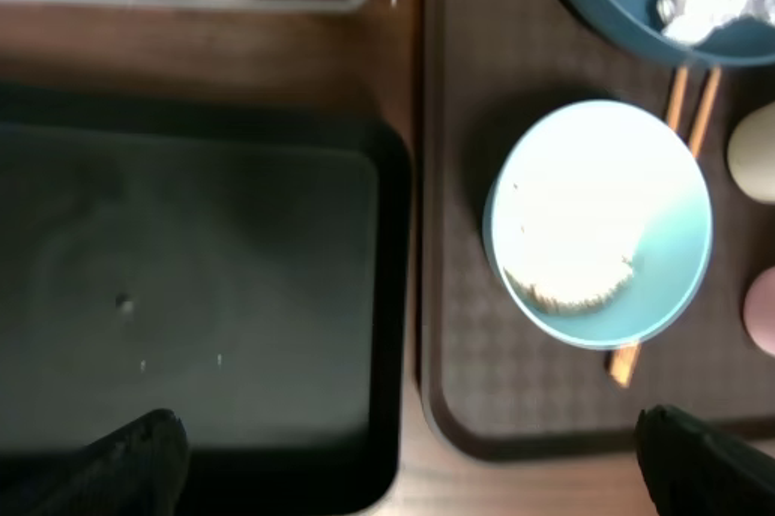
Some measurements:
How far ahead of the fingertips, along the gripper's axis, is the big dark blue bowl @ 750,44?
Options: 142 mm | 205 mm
205 mm

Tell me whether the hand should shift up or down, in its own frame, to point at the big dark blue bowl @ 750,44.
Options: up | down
up

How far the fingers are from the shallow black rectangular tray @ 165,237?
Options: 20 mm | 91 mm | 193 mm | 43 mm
193 mm

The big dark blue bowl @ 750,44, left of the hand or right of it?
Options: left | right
right

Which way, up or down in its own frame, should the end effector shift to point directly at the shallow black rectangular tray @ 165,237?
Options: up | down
down

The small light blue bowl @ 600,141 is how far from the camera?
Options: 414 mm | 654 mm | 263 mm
263 mm

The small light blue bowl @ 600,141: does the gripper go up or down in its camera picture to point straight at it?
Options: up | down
up

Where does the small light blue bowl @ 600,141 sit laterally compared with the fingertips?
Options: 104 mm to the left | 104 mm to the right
104 mm to the right

